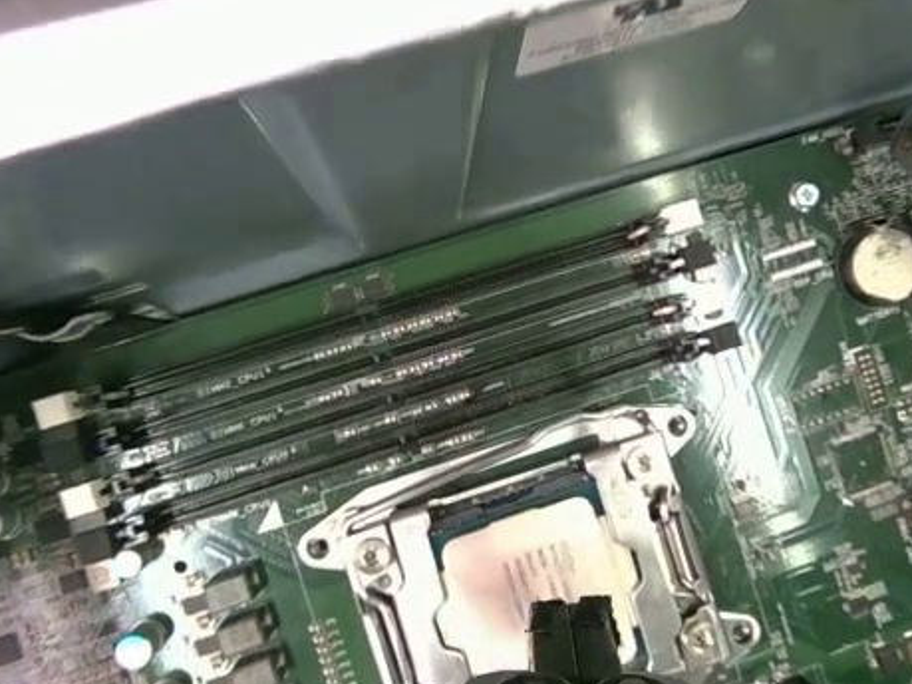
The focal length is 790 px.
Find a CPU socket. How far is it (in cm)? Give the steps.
Location: (567, 513)
Edge pixels: (357, 599), (691, 538)
Size in the image = √((691 − 357)² + (599 − 538)²) = 340 px
Real size ≈ 8.3 cm
Depth = focal length × real size / size in the image = 790 × 8.3 / 340 = 19.3 cm
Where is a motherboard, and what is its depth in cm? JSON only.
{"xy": [708, 394], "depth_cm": 20.4}
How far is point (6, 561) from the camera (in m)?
0.183
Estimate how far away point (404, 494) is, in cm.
19.1
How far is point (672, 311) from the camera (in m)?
0.198
